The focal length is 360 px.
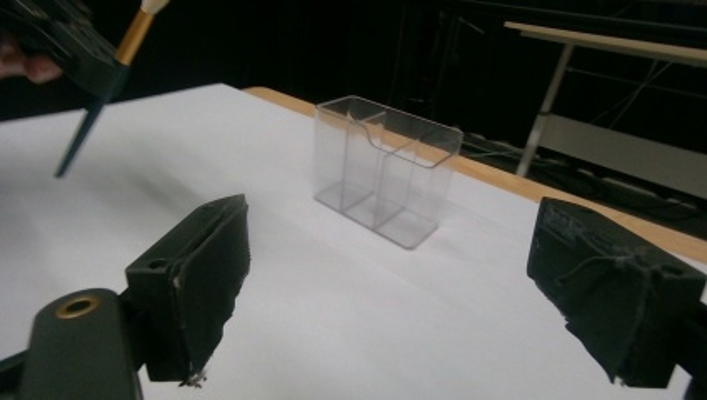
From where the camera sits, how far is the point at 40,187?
0.361 m

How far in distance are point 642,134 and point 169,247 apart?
1974 mm

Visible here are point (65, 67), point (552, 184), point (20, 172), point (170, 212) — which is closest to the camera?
point (65, 67)

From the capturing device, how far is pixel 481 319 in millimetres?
271

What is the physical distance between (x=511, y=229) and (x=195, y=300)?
36.3 cm

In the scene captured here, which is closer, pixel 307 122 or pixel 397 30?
pixel 307 122

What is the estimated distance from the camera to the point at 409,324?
26.1cm

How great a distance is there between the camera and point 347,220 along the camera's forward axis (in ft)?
1.190

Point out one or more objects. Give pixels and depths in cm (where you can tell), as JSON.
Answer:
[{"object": "paintbrush", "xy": [80, 140], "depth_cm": 24.4}, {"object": "clear plastic organizer", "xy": [384, 167]}]

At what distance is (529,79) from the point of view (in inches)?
74.29

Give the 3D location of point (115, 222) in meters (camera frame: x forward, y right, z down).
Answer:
(0.326, -0.215, 0.021)

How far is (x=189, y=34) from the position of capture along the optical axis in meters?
1.242

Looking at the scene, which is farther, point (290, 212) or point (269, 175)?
point (269, 175)

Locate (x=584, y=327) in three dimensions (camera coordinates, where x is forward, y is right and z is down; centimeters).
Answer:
(7.5, 4.9, 2.7)

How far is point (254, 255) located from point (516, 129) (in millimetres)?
2076

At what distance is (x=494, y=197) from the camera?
426mm

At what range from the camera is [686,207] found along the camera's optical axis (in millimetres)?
1678

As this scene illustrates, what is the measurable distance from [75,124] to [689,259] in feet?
2.452
